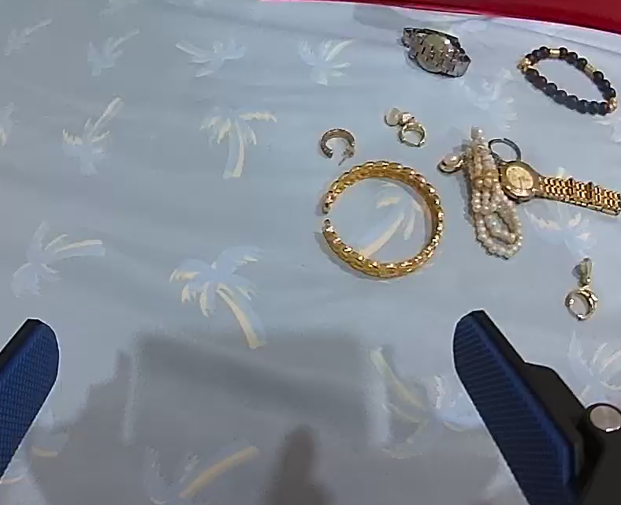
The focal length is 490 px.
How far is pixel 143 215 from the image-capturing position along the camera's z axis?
0.23m

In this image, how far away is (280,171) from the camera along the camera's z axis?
0.803ft

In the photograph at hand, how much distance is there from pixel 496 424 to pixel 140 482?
138mm

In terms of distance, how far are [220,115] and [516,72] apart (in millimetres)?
192

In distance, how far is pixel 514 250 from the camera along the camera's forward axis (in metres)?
0.22

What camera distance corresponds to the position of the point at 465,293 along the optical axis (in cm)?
20.8

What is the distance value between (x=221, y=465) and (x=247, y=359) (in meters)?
0.05

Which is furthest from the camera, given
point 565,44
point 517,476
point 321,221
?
point 565,44

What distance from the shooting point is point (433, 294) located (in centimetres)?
20.8

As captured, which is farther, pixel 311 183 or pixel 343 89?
pixel 343 89

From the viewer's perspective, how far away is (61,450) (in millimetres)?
173

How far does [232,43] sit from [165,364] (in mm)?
216

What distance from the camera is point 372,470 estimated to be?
17.2 centimetres

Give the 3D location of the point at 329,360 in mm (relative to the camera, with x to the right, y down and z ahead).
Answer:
(8, 44, 195)

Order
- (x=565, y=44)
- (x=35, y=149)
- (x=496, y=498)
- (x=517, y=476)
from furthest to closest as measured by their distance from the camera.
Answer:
(x=565, y=44)
(x=35, y=149)
(x=496, y=498)
(x=517, y=476)

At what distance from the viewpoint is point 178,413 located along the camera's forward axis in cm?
18.4

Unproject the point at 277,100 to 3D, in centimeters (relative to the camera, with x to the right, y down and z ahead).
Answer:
(-1.9, -8.7, 27.1)

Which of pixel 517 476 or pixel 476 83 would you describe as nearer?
pixel 517 476

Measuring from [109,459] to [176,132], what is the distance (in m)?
0.18

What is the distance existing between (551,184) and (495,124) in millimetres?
50

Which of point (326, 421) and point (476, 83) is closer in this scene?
point (326, 421)

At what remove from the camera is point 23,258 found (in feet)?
0.72

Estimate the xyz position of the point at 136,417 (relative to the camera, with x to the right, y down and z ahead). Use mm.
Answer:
(-68, 69, 182)
